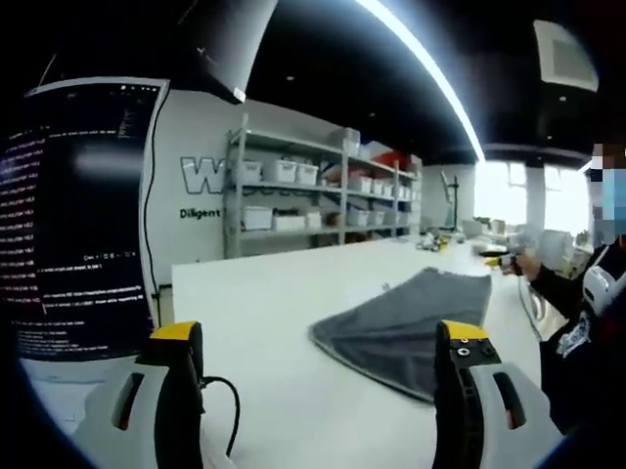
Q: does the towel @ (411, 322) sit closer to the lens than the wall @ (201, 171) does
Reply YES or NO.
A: YES
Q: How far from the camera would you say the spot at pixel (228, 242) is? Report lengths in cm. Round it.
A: Roughly 249 cm
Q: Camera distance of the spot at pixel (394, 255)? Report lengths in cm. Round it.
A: Roughly 116 cm
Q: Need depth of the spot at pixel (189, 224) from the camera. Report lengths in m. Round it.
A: Roughly 2.17 m
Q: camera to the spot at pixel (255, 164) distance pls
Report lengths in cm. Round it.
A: Roughly 219 cm
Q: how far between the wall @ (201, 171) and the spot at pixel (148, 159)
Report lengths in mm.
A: Roughly 728 mm
